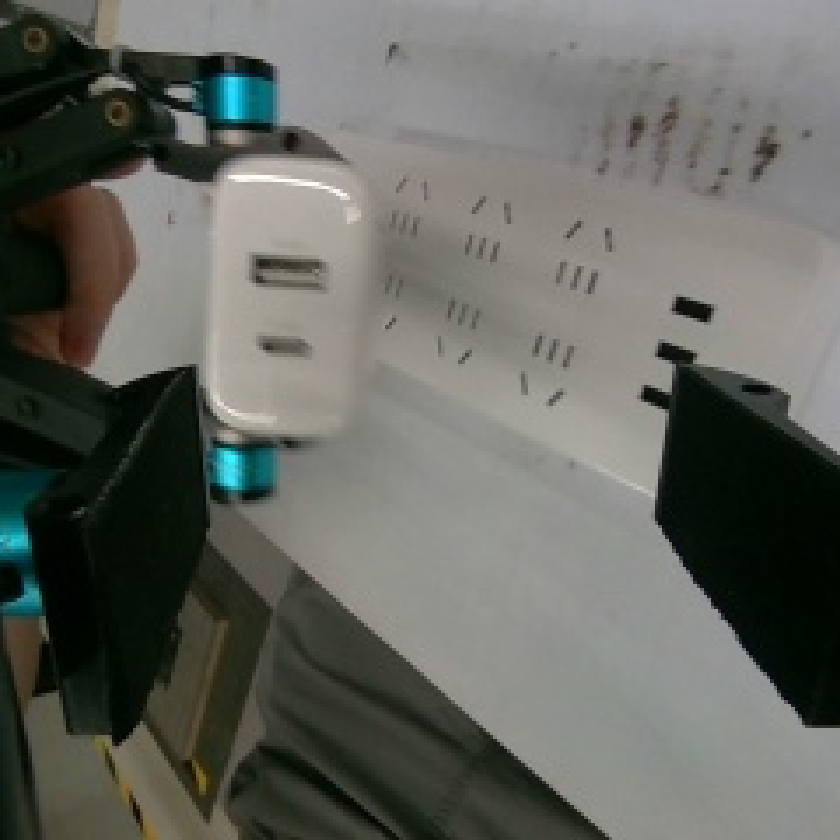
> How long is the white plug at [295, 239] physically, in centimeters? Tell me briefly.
5.6 cm, roughly.
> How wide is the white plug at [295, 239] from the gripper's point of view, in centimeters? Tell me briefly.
That'd be about 3.3 cm.
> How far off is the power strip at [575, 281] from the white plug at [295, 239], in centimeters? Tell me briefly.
They're about 13.3 cm apart.
